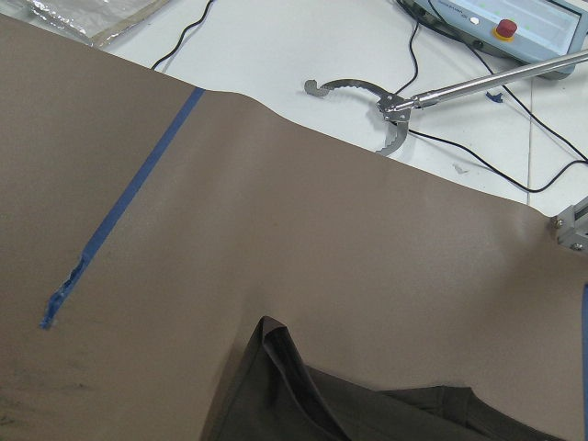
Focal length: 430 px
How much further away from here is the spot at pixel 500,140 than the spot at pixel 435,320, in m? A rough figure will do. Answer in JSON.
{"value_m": 0.27}

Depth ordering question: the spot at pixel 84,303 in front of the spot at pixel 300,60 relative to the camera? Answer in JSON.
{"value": true}

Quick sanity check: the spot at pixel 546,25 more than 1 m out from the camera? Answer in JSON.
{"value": false}

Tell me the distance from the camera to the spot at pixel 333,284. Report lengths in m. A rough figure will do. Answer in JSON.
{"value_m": 0.34}

